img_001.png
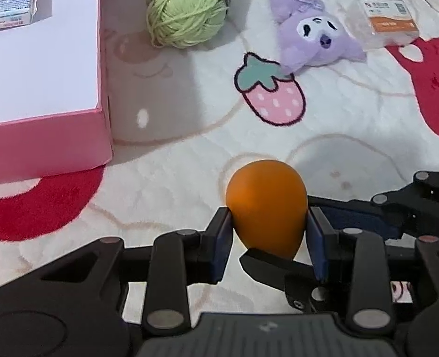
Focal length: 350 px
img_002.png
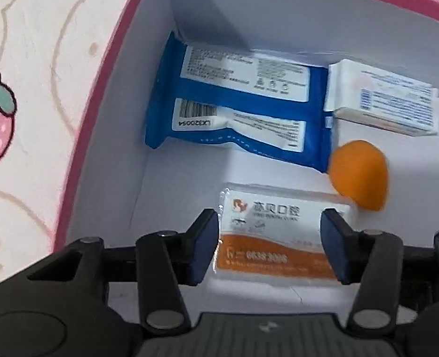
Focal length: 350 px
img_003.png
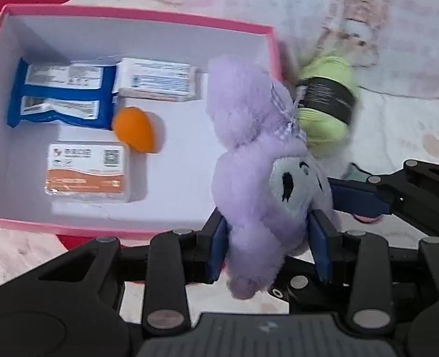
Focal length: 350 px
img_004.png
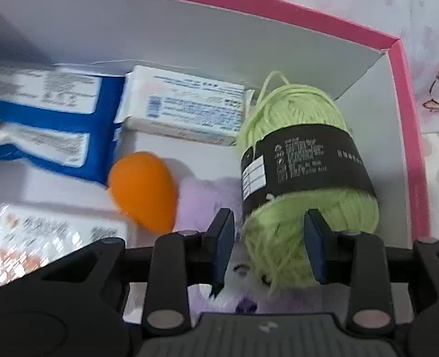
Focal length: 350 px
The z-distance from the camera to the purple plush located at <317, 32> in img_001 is 319 mm.
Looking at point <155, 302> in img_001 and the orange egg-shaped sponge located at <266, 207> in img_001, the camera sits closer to point <155, 302> in img_001.
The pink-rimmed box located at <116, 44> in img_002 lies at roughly 151 mm from the camera.
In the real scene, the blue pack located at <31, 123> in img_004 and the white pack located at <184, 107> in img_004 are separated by 105 mm, point to point.
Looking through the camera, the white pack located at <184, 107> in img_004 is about 230 mm away.
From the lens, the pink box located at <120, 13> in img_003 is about 305 mm away.
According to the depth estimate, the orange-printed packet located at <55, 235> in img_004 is 185 mm from the camera.
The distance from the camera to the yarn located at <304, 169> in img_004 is 178 mm.
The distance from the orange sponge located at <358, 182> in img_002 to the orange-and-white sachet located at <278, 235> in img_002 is 63 mm.
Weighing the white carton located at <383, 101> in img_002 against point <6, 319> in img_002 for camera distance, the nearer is point <6, 319> in img_002.
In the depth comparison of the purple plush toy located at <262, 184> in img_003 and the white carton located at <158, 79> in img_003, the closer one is the purple plush toy.
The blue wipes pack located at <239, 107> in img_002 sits 231 mm from the camera.
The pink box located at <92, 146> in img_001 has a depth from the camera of 225 mm.
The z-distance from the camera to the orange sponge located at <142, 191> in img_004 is 202 mm.
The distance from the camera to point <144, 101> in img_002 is 211 mm.
